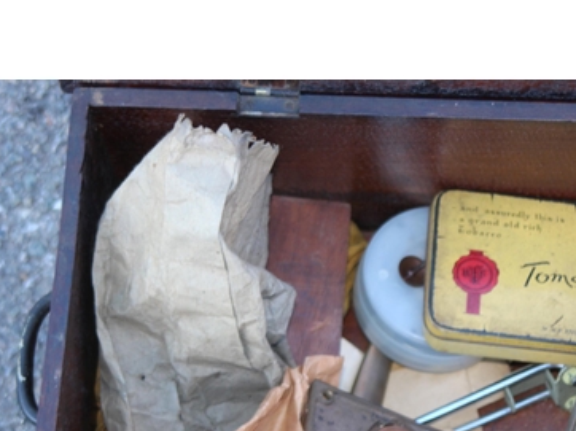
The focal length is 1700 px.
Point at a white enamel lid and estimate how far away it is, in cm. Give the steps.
Position in the image: (398, 298)
Opposite edges: (385, 223), (414, 369)
Span in pixels = sqrt((414 - 385)^2 + (369 - 223)^2) = 149 px
Physical span: about 8.2 cm
Distance = focal length * physical span / span in pixels = 1700 * 8.2 / 149 = 93.6 cm
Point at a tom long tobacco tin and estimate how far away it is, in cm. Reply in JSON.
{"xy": [530, 275], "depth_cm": 91.7}
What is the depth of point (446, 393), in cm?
94.6
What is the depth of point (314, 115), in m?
0.869
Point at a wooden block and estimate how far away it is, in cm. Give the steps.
Position in the image: (311, 269)
Opposite edges: (304, 199), (319, 353)
Span in pixels = sqrt((319 - 304)^2 + (353 - 199)^2) = 155 px
Physical span: about 8.6 cm
Distance = focal length * physical span / span in pixels = 1700 * 8.6 / 155 = 94.3 cm
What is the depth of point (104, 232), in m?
0.859
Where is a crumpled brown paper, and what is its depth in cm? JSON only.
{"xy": [188, 291], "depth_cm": 85.1}
